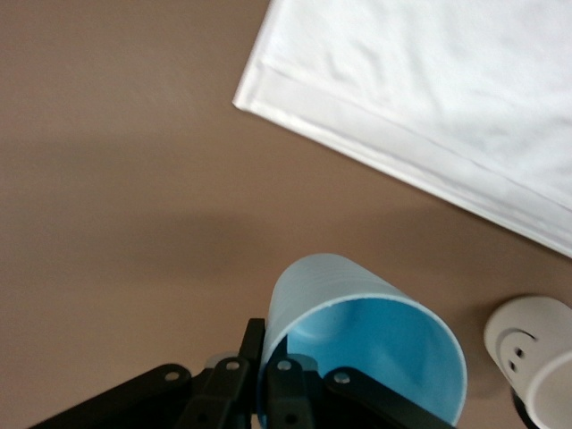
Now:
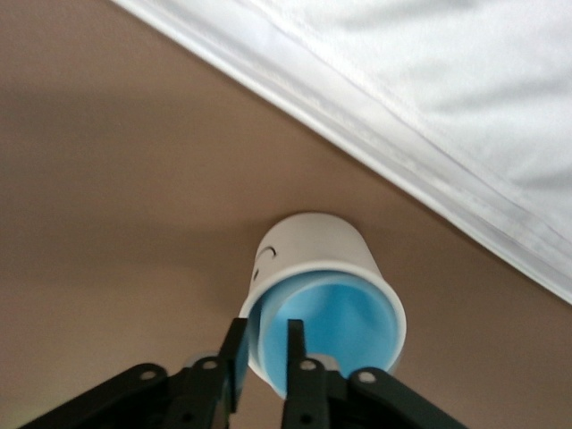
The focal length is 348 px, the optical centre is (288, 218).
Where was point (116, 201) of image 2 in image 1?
hidden
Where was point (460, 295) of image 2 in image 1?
out of view
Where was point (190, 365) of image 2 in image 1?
on the gripper
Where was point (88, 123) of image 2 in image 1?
[370, 254]
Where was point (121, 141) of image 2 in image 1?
[392, 263]
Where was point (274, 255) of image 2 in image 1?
[534, 339]
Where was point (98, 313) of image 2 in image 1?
hidden
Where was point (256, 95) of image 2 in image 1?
[493, 223]
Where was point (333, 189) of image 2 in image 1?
[549, 279]
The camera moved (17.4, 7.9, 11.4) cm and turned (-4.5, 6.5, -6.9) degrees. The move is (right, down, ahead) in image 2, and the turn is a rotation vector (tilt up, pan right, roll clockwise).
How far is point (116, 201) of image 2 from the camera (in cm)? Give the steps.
Same point in image 1: hidden, so can't triangulate
Depth ≈ 25.3 cm
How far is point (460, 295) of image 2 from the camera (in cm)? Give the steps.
Same point in image 1: out of view, so can't triangulate
Depth ≈ 28.3 cm
